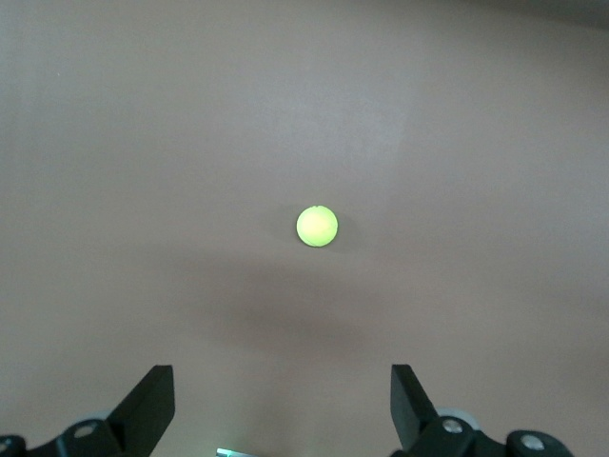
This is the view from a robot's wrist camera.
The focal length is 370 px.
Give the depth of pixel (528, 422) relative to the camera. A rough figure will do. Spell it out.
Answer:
sixty-eight centimetres
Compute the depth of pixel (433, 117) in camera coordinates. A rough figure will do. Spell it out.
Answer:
sixty centimetres
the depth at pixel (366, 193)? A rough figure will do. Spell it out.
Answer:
sixty-two centimetres
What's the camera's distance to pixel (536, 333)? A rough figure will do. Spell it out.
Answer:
sixty-six centimetres
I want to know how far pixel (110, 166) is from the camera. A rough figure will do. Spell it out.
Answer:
sixty-two centimetres
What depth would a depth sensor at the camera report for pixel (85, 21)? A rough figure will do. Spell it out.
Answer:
fifty-eight centimetres
